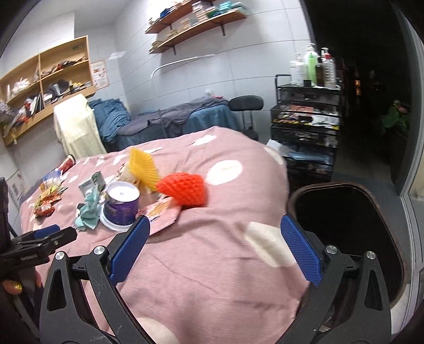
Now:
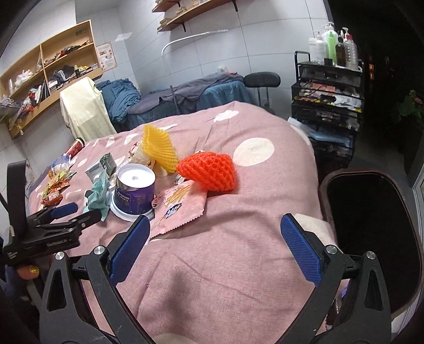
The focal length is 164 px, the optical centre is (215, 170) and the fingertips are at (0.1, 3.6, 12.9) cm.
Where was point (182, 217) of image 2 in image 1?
[158, 226]
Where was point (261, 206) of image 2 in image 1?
[223, 216]
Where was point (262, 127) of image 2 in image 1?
[235, 150]
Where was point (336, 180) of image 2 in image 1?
[307, 194]
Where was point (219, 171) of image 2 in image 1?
[190, 188]
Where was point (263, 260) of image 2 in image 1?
[221, 259]
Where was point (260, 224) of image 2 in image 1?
[220, 230]
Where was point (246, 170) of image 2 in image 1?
[216, 187]
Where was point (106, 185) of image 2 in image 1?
[97, 199]
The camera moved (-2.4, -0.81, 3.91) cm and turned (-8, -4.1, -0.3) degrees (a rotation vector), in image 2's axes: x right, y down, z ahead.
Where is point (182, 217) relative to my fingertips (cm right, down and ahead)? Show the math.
Same point in image 1: (158, 226)
Lens distortion: too large to triangulate
Depth by eye ≈ 17.4 cm
Right of the camera ≈ -3.6 cm
Down from the camera ≈ 5.2 cm
Offset = (right, down, depth) − fingertips = (-3.6, 5.2, 17.4) − (0.1, 3.6, 12.9) = (-3.7, 1.6, 4.5) cm
Would the fingertips close on that exact spot? no
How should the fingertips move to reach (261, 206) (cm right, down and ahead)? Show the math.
Same point in image 1: (223, 216)
Lens distortion: too large to triangulate
Depth by eye ≈ 15.8 cm
Right of the camera ≈ 4.7 cm
Down from the camera ≈ 3.6 cm
Offset = (right, down, depth) − fingertips = (4.7, 3.6, 15.8) − (0.1, 3.6, 12.9) = (4.6, 0.0, 2.9) cm
Would the fingertips close on that exact spot? no
